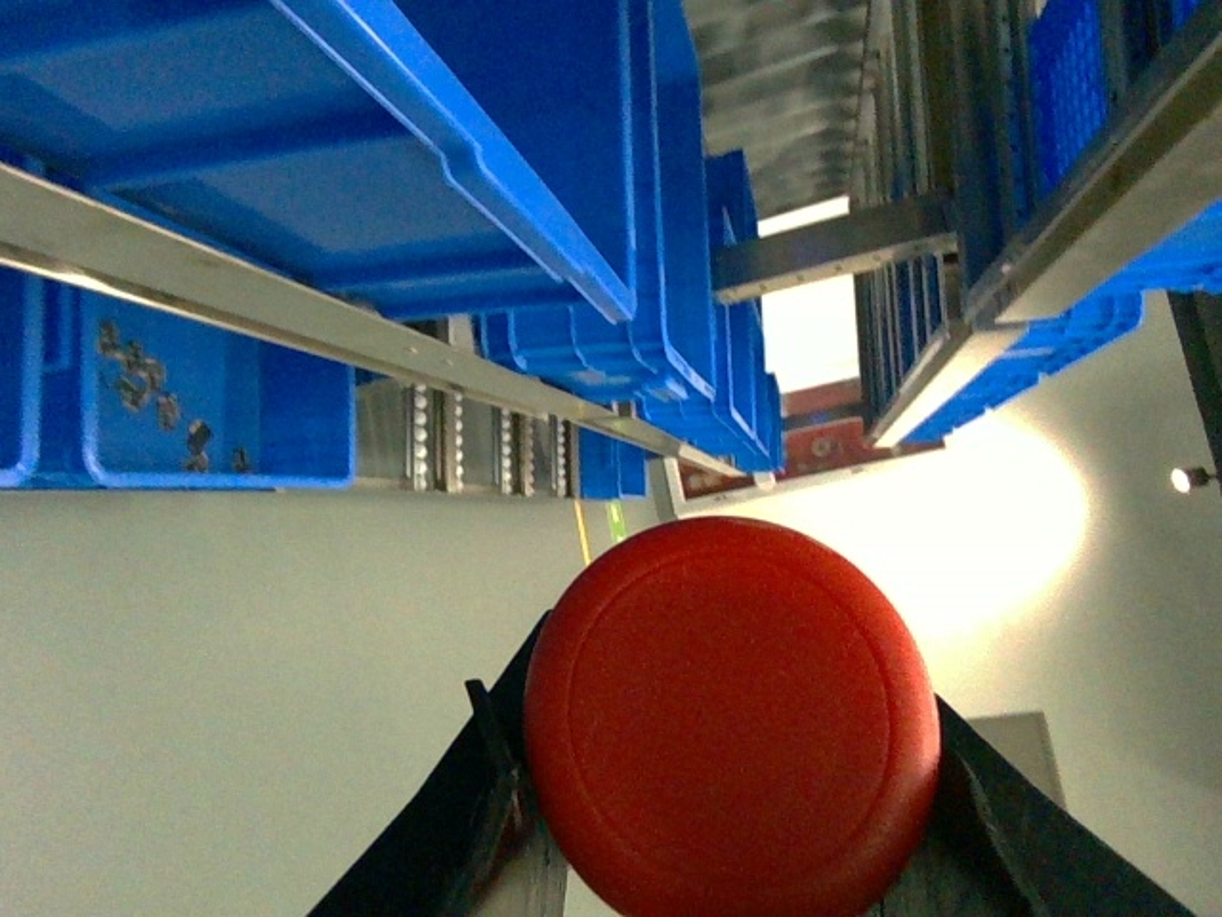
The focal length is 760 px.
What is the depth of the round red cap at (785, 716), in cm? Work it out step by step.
Actual span ≈ 4.1 cm
Endpoints: (524, 716), (938, 716)
Span in the image = 938 − 524 = 414 px
Depth = focal length × actual span ÷ span in the image = 760 × 4.1 ÷ 414 = 7.5 cm
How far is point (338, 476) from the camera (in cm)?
108.4
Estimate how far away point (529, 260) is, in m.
0.372
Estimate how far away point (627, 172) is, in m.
0.470
